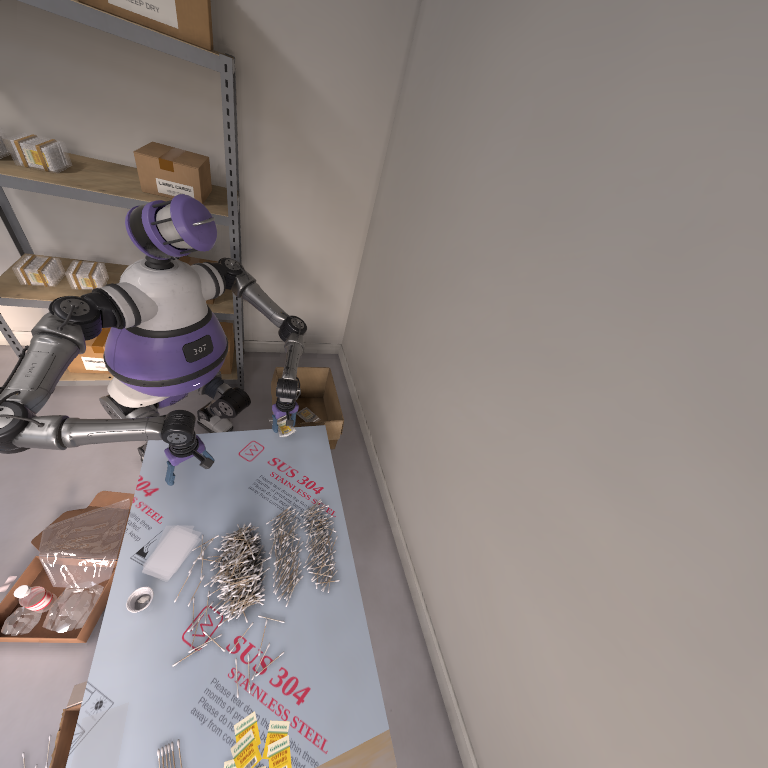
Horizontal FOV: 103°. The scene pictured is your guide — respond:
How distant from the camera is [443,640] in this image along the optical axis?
1235 millimetres

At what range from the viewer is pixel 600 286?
0.663 metres

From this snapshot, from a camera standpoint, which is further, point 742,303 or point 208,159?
point 208,159

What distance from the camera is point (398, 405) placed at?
158.4 centimetres

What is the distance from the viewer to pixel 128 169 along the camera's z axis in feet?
4.538

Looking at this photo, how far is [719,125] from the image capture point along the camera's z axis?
1.617ft

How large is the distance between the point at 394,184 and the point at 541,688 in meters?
2.064

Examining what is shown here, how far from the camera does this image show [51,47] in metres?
1.133

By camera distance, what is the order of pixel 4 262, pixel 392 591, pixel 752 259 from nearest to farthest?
pixel 752 259
pixel 392 591
pixel 4 262

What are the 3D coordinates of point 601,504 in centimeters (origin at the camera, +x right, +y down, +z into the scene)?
(48.2, 26.7, 66.8)

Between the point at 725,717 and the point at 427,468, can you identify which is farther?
the point at 427,468

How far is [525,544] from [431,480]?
1.603 feet

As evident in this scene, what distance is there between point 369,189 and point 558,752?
2.389 metres

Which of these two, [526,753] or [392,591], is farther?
[392,591]

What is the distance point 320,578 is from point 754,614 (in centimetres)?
92.7

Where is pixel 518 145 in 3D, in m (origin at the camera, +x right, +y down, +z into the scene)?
(0.383, -0.680, 0.859)

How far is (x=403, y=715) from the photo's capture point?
3.791 feet

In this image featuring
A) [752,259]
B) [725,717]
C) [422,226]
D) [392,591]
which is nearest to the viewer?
[752,259]

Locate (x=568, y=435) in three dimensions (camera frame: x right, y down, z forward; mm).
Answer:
(450, 126, 735)

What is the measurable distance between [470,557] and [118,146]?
7.502 ft

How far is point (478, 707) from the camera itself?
1046 millimetres

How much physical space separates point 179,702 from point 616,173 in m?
1.500

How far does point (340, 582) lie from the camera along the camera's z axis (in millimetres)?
933
